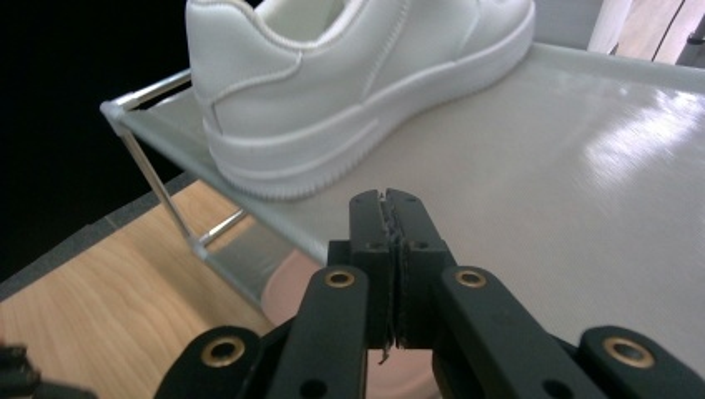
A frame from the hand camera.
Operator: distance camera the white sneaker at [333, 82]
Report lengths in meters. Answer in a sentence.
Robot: The white sneaker at [333, 82] has a depth from the camera of 0.173 m.
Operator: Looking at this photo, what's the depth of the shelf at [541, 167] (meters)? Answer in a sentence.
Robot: From the look of it, the shelf at [541, 167] is 0.204 m from the camera.
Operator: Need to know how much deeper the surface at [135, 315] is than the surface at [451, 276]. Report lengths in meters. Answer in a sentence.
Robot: How much farther the surface at [135, 315] is than the surface at [451, 276] from the camera: 0.301 m.
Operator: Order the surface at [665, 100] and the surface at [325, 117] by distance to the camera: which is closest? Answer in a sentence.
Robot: Of the surface at [665, 100] and the surface at [325, 117], the shallower in depth is the surface at [325, 117].
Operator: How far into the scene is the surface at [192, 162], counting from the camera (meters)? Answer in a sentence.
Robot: The image puts the surface at [192, 162] at a depth of 0.225 m.
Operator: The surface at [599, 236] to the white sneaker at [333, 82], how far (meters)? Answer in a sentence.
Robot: Measured point to point, the surface at [599, 236] and the white sneaker at [333, 82] are 0.145 m apart.
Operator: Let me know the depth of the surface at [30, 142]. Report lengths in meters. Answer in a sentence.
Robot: Relative to the camera, the surface at [30, 142] sits at a depth of 0.893 m.
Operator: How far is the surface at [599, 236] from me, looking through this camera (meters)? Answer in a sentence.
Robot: The camera is separated from the surface at [599, 236] by 0.168 m.
